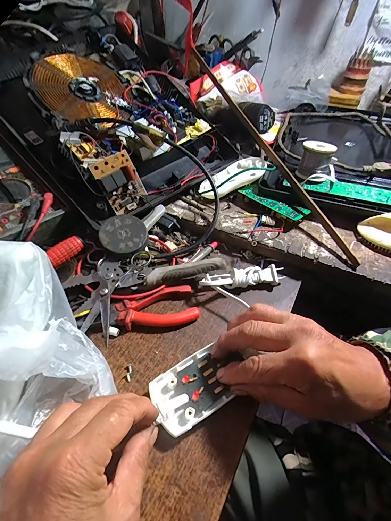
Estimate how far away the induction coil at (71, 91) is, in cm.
42.0
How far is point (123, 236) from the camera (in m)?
0.34
